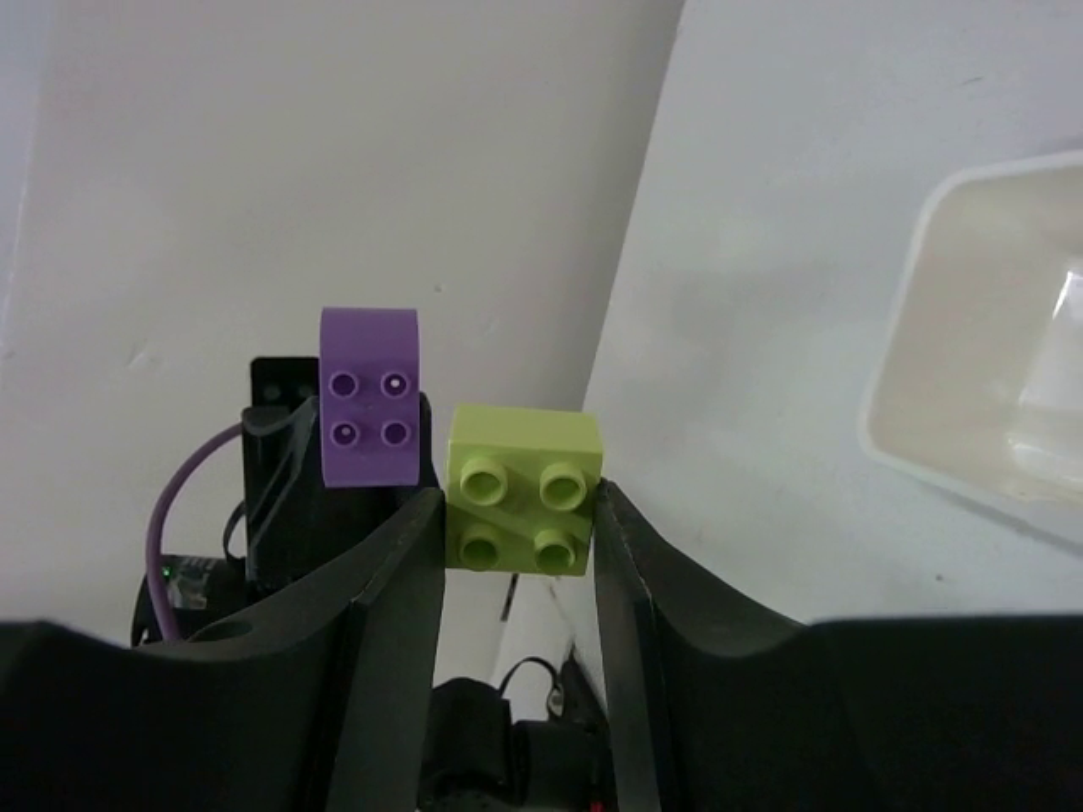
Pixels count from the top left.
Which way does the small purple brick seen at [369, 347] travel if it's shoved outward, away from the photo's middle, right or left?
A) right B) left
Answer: B) left
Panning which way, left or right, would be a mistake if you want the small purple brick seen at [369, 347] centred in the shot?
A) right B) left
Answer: A) right
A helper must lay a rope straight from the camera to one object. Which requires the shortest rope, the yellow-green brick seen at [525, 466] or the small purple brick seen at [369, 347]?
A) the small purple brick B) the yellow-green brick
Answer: B) the yellow-green brick
